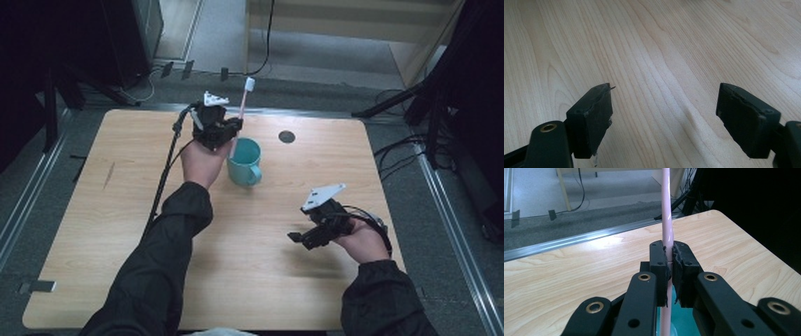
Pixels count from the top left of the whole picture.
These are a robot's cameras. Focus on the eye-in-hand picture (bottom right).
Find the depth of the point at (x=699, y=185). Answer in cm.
137.7 cm.
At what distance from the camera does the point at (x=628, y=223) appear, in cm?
139.1 cm.
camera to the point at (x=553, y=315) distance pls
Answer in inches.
8.7 in.
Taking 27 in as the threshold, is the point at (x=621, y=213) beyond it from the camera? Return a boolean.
True
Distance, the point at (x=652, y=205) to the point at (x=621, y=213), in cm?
38.8 cm.
